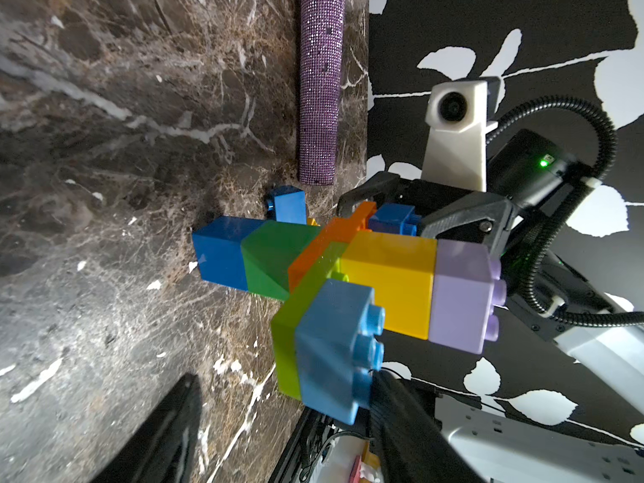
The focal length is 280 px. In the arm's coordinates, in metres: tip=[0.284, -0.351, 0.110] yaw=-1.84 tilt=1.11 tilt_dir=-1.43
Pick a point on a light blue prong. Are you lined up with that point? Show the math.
Light blue prong: pixel (335, 349)
Where the gripper would land if lowered straight down: (114, 322)
Error right in the image ≈ 0.002 m
Error up in the image ≈ 0.014 m, ignoring height (the point only appears below the landing spot because of the viewpoint)
Image right, in the arm's axes = (cos(yaw), sin(yaw)) = (cos(-1.84), sin(-1.84)) = (-0.266, -0.964)
Image up, in the arm's axes = (-sin(yaw), cos(yaw)) = (0.964, -0.266)
Move = error right × image right + error up × image up = 0.002 × (-0.266, -0.964) + 0.014 × (0.964, -0.266) = (0.013, -0.006) m
New position = tip + move = (0.284, -0.351) + (0.013, -0.006) = (0.297, -0.357) m
Length of the move = √(0.013² + (-0.006)²) = 0.014 m
Lined up (within 0.02 m)? 0.014 < 0.02, so yes
